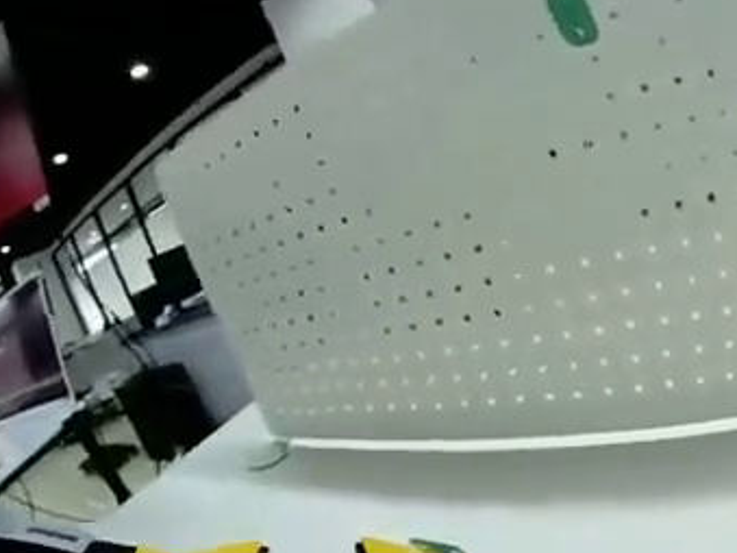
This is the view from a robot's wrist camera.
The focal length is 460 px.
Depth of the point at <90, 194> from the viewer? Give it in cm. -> around 511cm
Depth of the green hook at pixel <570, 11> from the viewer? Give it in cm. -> around 24cm
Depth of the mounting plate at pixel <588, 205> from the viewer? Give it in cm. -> around 29cm
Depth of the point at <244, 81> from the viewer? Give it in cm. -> around 374cm
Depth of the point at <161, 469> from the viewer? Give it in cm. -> around 241cm
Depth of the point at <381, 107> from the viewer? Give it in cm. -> around 33cm
